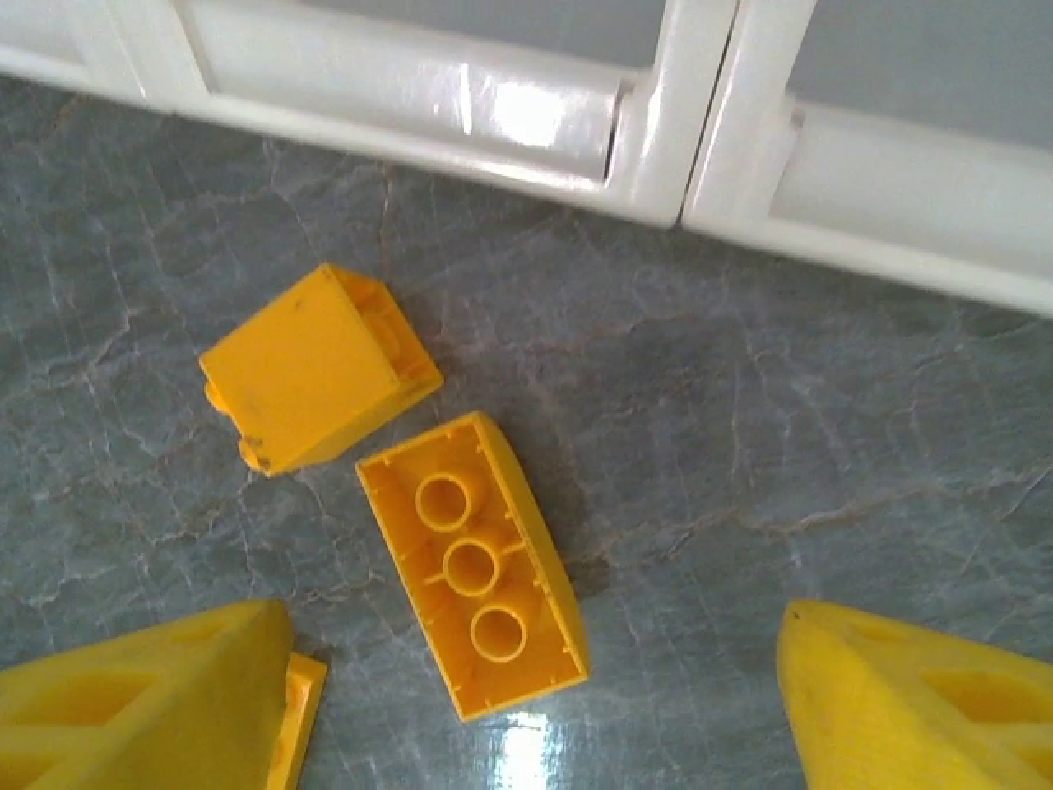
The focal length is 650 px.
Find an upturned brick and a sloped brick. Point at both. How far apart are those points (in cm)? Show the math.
Upturned brick: at (473, 568), depth ≈ 14.8 cm
Sloped brick: at (316, 367), depth ≈ 14.0 cm
Difference in the image plane ≈ 5.7 cm
Depth difference = 14.8 − 14.0 = 0.8 cm
Total distance = √(difference in the image plane² + depth difference²) = √(5.7² + 0.8²) = 5.8 cm
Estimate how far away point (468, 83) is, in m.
0.121
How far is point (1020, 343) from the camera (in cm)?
14.4
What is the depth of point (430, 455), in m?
0.149
